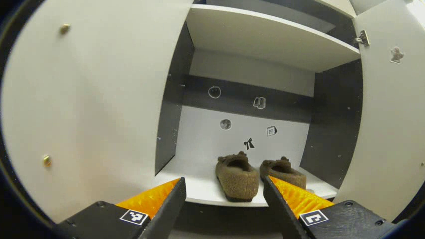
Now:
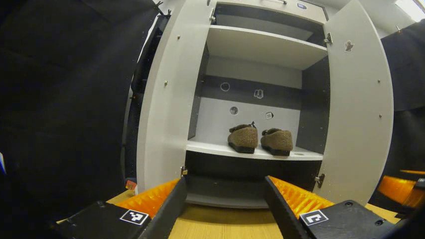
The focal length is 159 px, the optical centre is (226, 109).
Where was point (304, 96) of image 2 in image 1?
[317, 107]
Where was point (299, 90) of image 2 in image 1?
[310, 98]
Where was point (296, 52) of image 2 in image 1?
[317, 50]
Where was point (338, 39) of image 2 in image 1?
[376, 41]
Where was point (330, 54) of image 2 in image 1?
[364, 58]
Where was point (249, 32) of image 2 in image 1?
[254, 15]
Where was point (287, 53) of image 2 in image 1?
[304, 50]
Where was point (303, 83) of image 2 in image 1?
[316, 89]
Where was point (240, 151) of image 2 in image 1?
[233, 200]
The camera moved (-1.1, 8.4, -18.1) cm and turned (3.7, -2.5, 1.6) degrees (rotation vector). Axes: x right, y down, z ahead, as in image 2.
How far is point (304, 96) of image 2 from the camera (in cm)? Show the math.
Match in image 1: (317, 107)
Lens distortion: too large to triangulate
Depth ≈ 67.8 cm
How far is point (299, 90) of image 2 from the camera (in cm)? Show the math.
Match in image 1: (310, 98)
Lens distortion: too large to triangulate
Depth ≈ 71.1 cm
